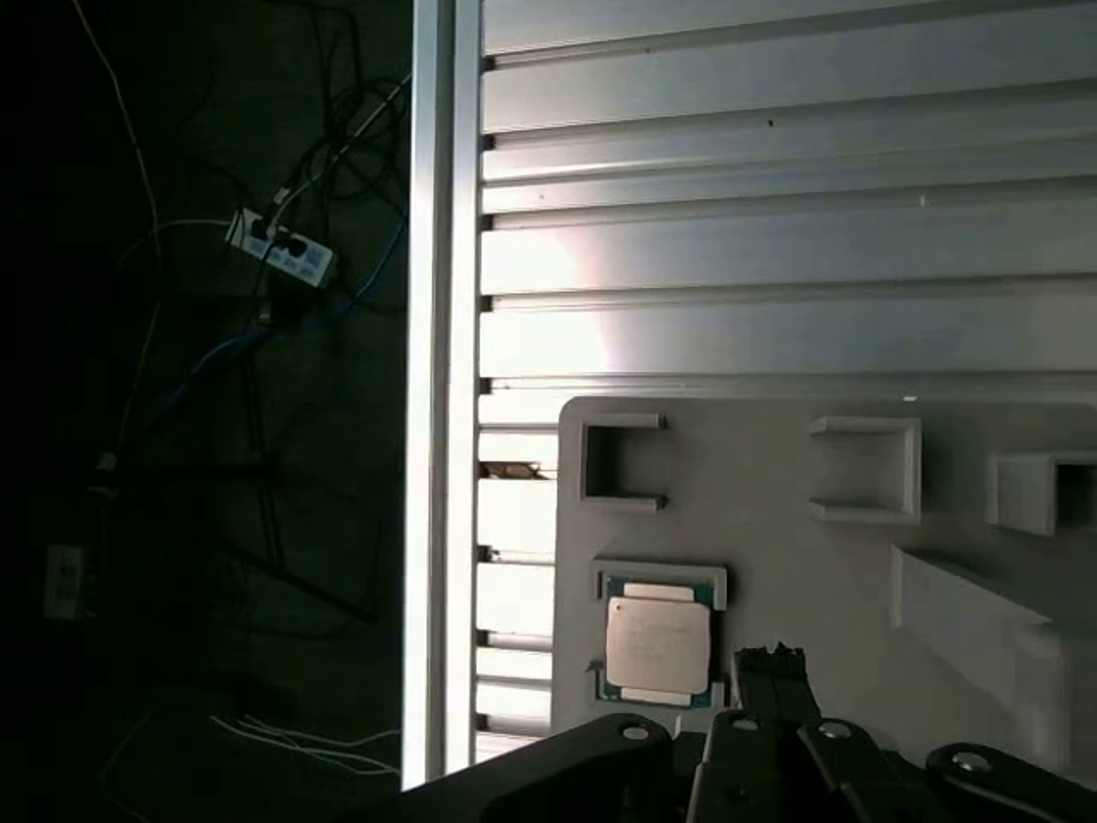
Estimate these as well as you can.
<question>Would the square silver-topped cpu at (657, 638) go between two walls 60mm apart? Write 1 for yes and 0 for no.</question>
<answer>1</answer>
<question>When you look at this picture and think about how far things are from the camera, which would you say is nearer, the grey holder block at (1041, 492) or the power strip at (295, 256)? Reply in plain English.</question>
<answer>In the comparison between the grey holder block at (1041, 492) and the power strip at (295, 256), the closer to the camera is the grey holder block.</answer>
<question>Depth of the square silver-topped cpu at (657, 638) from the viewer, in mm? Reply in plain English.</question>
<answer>The square silver-topped cpu at (657, 638) sits 285mm from the camera.</answer>
